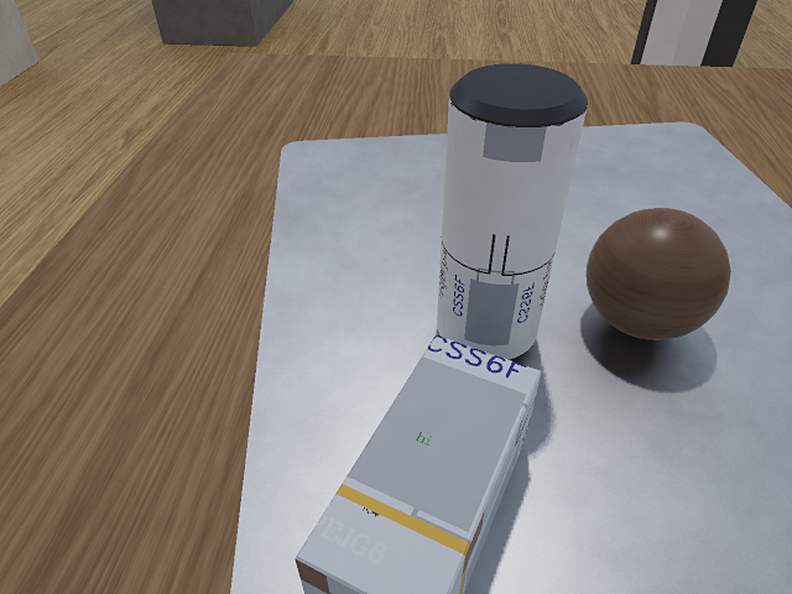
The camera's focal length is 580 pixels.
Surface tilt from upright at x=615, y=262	28°
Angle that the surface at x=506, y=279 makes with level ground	90°
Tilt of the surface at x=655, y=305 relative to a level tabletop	78°
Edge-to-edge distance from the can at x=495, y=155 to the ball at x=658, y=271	2.4 centimeters
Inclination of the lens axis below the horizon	42°
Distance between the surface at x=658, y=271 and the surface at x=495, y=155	10.4 centimeters
